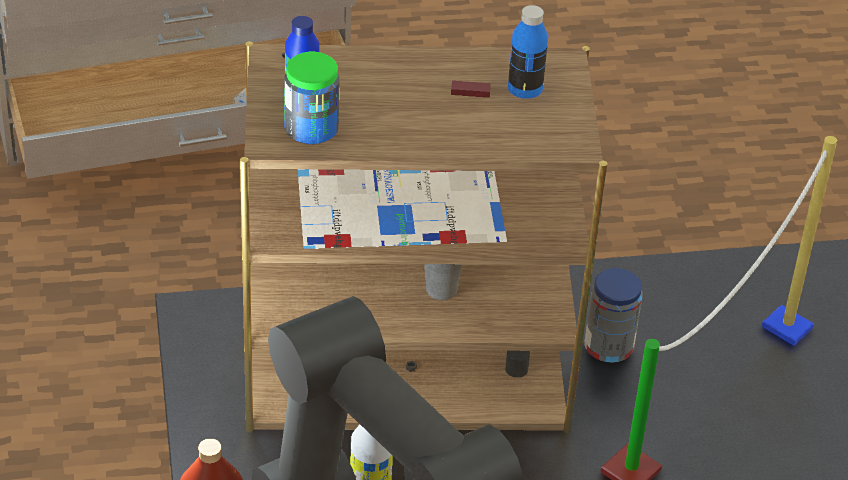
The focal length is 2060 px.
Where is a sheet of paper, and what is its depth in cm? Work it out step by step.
Location: (398, 208)
Opposite edges: (301, 209), (499, 202)
Span in pixels = √((499 - 301)² + (209 - 202)²) = 198 px
Actual span ≈ 29.5 cm
Depth = focal length · actual span / span in pixels = 2060 · 29.5 / 198 = 306.9 cm
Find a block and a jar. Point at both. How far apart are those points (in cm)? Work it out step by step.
Block: at (470, 89), depth ≈ 296.2 cm
Jar: at (311, 98), depth ≈ 281.1 cm
Offset in the image plane ≈ 22.2 cm
Depth offset = 296.2 - 281.1 = 15.1 cm
Total distance = √(offset in the image plane² + depth offset²) = √(22.2² + 15.1²) = 26.8 cm
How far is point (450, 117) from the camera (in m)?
2.93
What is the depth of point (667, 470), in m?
3.20
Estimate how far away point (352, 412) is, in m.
2.66
